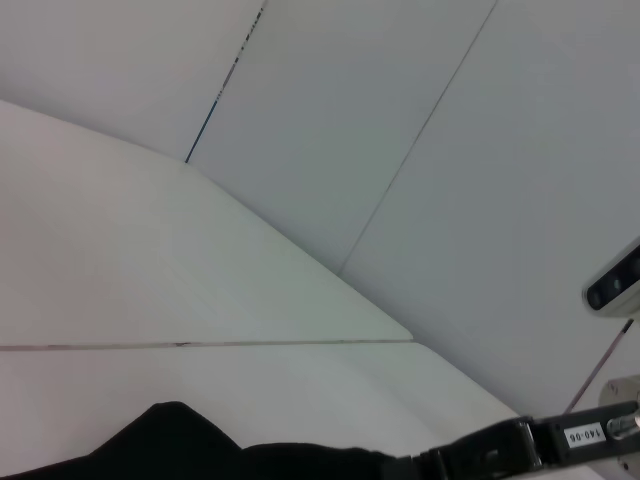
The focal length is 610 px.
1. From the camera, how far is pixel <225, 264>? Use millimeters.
720
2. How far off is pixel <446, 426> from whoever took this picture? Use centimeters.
61.2
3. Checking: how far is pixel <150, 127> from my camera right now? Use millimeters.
1093
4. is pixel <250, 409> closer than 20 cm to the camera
no
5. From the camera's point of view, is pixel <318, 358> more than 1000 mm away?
no
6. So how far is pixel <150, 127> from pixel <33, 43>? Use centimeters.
23.7
